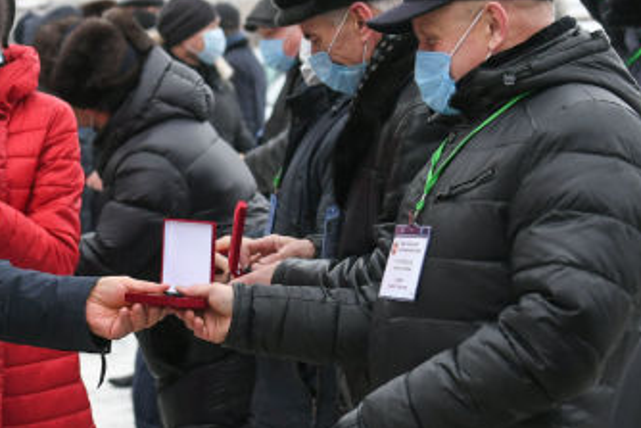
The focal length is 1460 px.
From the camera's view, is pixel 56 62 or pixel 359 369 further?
pixel 56 62

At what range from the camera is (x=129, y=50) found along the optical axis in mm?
4329

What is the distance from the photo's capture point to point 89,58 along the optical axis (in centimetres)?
426

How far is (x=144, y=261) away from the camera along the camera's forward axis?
13.8 ft

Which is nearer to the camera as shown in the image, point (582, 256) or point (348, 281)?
point (582, 256)

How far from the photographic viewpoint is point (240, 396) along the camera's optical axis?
4.28 meters

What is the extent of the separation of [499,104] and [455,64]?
0.16 m

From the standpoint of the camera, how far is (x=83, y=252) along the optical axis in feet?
13.7

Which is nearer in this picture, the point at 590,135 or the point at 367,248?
the point at 590,135

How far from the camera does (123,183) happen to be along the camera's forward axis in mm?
4223

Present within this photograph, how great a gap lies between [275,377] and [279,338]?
917 mm

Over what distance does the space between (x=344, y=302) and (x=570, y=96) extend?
0.69 meters

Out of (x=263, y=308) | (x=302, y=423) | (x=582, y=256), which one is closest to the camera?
(x=582, y=256)

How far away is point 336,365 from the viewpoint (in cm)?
338

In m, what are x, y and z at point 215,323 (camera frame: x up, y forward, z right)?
(-0.24, 3.21, -0.23)

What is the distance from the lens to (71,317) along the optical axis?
3029 mm

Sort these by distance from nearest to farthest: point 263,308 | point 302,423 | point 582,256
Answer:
point 582,256 < point 263,308 < point 302,423

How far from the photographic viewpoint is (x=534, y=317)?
8.57 ft

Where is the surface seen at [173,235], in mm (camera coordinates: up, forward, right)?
(-47, 3293, -331)

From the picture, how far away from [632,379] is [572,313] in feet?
1.92

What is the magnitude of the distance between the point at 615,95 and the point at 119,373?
269 inches

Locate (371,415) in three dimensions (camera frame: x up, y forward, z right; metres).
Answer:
(-0.38, 2.76, 0.10)

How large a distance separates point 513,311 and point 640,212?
0.29 metres
